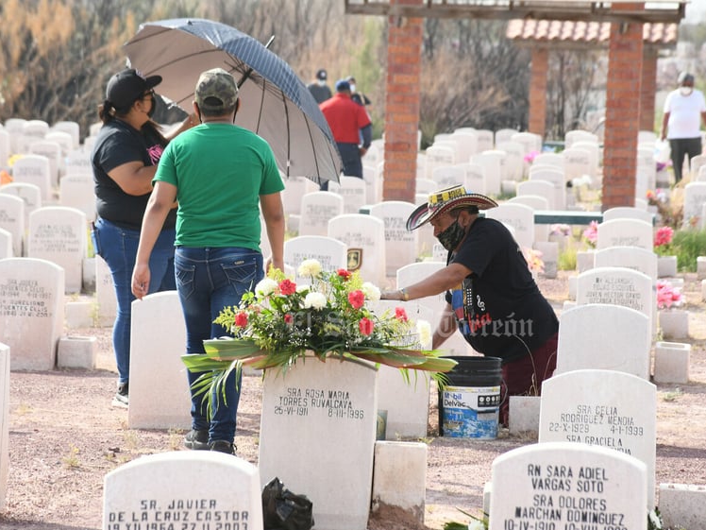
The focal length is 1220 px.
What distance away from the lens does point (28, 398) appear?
25.2 ft

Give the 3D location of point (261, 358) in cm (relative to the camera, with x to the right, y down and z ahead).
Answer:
(-39, 40, 515)

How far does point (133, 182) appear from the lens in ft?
21.4

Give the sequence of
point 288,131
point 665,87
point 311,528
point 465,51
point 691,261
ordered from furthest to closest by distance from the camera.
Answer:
1. point 665,87
2. point 465,51
3. point 691,261
4. point 288,131
5. point 311,528

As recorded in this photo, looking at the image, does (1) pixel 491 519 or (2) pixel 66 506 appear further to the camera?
(2) pixel 66 506

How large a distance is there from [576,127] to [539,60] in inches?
314

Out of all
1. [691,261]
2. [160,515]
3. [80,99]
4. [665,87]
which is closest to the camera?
[160,515]

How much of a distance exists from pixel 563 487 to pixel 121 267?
3.45 meters

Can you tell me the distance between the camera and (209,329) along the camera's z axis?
5.67 m

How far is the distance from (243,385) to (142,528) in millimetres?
4237

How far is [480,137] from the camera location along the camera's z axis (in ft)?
90.6

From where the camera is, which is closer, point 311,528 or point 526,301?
point 311,528

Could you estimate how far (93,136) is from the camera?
23649 millimetres

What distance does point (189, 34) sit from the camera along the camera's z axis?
7.10 meters

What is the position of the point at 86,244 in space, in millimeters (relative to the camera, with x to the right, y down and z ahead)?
(-2681, -209, 12214)

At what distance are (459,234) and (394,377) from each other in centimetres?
95

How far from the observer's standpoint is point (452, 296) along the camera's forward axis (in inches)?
280

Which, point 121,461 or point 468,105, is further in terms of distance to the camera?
point 468,105

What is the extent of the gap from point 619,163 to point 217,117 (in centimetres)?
977

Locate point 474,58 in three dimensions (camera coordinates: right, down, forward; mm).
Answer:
(3522, -6003, 35329)

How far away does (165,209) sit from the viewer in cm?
561

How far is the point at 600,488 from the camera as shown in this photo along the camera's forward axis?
13.4 feet

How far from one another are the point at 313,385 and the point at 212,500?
53.2 inches
